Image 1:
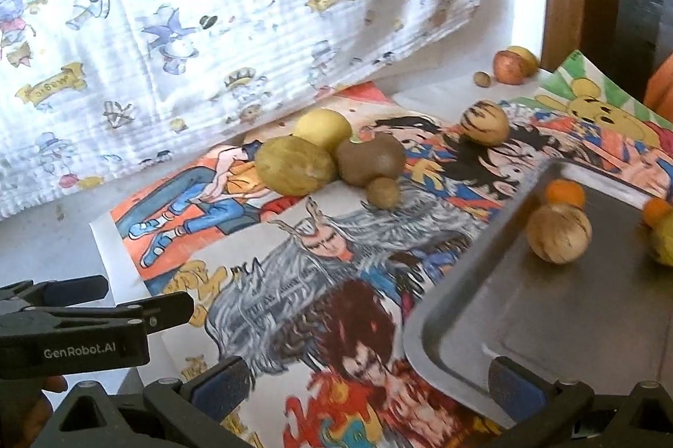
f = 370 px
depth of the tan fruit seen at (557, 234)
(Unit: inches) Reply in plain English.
The range from the camera to the tan fruit seen at (557, 234) is 9.2 inches.
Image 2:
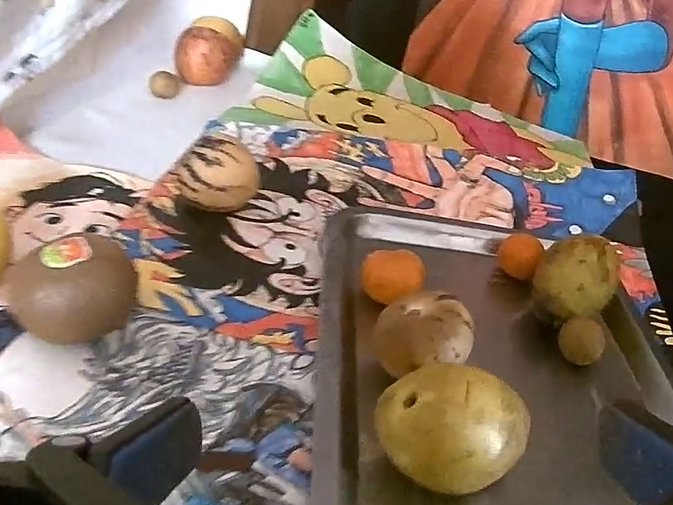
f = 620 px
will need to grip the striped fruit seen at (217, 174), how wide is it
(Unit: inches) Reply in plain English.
The width across the striped fruit seen at (217, 174) works out to 2.0 inches.
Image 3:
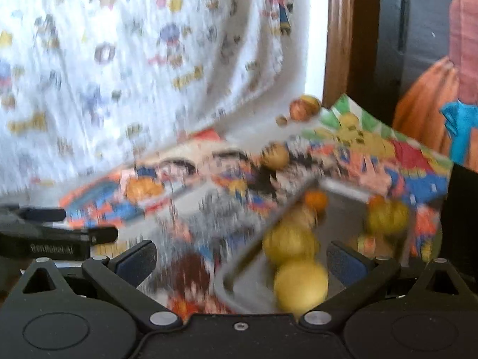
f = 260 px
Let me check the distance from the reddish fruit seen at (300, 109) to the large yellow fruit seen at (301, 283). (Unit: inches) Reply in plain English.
The distance from the reddish fruit seen at (300, 109) to the large yellow fruit seen at (301, 283) is 21.2 inches.
